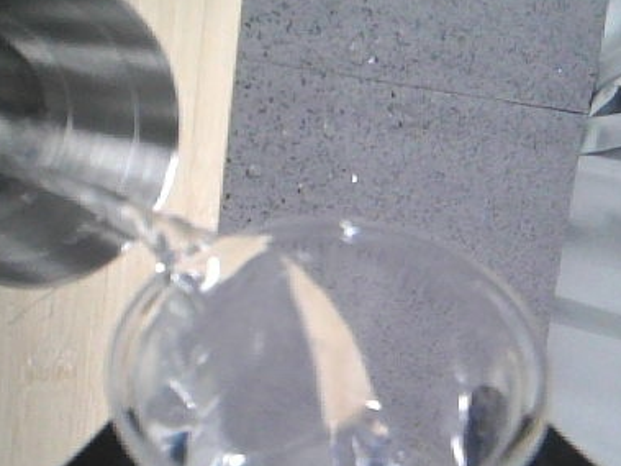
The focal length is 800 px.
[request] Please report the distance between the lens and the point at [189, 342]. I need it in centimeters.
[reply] 11 cm
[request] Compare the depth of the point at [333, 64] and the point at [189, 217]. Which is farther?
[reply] the point at [333, 64]
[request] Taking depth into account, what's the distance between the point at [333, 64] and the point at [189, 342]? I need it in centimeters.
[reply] 27 cm
